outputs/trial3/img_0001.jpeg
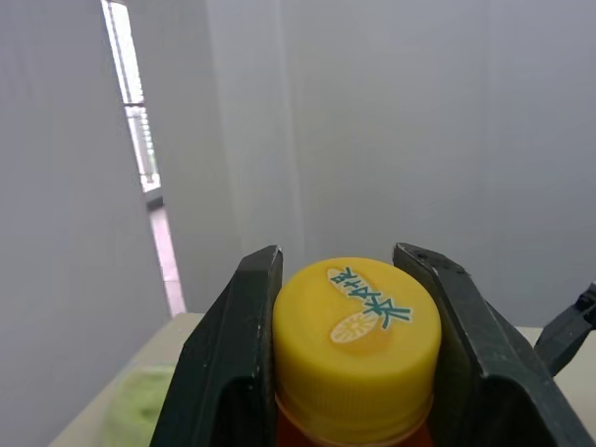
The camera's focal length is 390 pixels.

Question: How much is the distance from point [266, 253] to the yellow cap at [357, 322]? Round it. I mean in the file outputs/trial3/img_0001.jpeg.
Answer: 1 in.

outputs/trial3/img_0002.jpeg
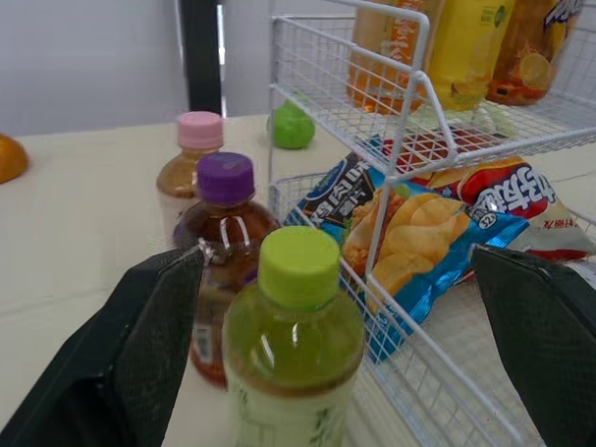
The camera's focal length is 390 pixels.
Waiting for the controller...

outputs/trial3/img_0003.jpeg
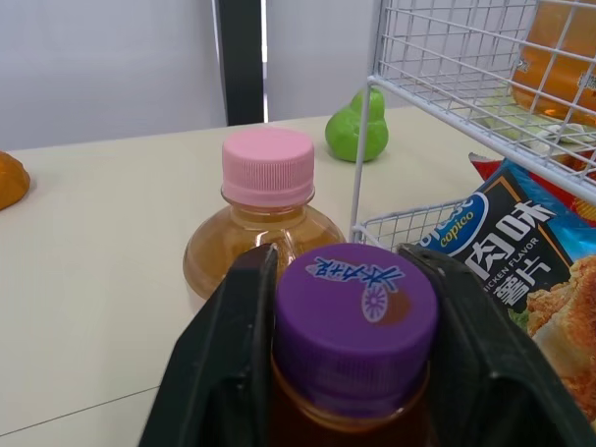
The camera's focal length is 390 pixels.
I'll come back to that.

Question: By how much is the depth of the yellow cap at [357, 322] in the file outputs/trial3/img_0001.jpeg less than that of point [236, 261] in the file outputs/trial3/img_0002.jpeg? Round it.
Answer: 5 in.

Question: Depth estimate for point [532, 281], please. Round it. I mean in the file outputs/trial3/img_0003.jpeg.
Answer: 7 in.

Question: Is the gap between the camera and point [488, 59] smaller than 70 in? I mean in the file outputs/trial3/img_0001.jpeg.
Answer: Yes.

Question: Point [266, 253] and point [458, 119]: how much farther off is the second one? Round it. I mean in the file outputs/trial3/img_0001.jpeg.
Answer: 28 in.

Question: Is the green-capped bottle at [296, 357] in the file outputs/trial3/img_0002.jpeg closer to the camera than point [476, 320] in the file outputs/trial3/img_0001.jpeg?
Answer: No.

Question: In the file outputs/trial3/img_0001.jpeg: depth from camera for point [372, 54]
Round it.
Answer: 31 in.

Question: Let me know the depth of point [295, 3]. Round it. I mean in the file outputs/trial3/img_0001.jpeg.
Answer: 32 in.

